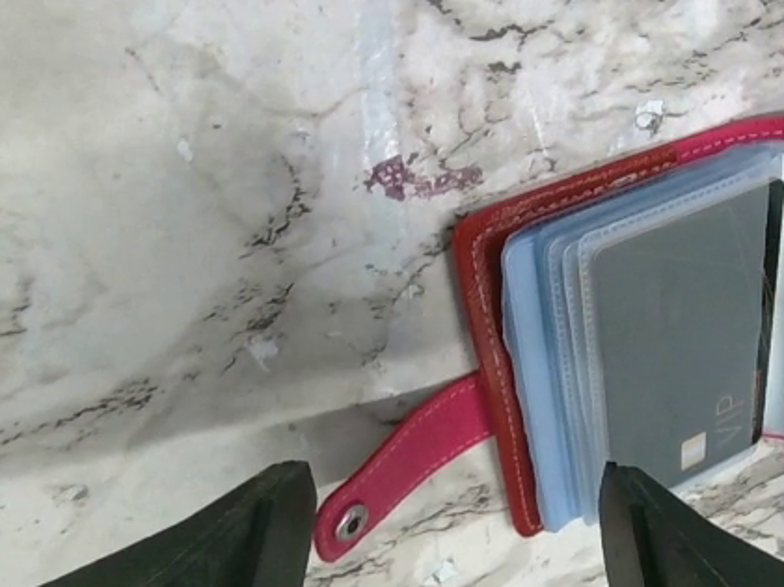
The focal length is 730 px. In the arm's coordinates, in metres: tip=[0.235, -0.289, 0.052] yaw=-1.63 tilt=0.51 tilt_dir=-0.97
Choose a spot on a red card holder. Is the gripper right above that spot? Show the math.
Red card holder: at (475, 407)
Where the gripper would land: (398, 390)
Error right in the picture ≈ 0.020 m
Error up in the picture ≈ -0.009 m
Picture right, in the arm's axes = (cos(yaw), sin(yaw)) = (cos(-1.63), sin(-1.63)) = (-0.059, -0.998)
Picture up, in the arm's axes = (-sin(yaw), cos(yaw)) = (0.998, -0.059)
Move = error right × picture right + error up × picture up = 0.020 × (-0.059, -0.998) + (-0.009) × (0.998, -0.059) = (-0.010, -0.019) m
New position = tip + move = (0.235, -0.289) + (-0.010, -0.019) = (0.225, -0.308) m
Length of the move = √((-0.010)² + (-0.019)²) = 0.021 m
Lined up (within 0.02 m)? 0.021 ≥ 0.02, so no
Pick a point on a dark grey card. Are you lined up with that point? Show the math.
Dark grey card: at (682, 287)
Where the gripper would land: (398, 390)
Error right in the picture ≈ 0.068 m
Error up in the picture ≈ 0.022 m
Picture right, in the arm's axes = (cos(yaw), sin(yaw)) = (cos(-1.63), sin(-1.63)) = (-0.059, -0.998)
Picture up, in the arm's axes = (-sin(yaw), cos(yaw)) = (0.998, -0.059)
Move = error right × picture right + error up × picture up = 0.068 × (-0.059, -0.998) + 0.022 × (0.998, -0.059) = (0.018, -0.069) m
New position = tip + move = (0.235, -0.289) + (0.018, -0.069) = (0.253, -0.358) m
Length of the move = √(0.018² + (-0.069)²) = 0.071 m
Lined up (within 0.02 m)? 0.071 ≥ 0.02, so no
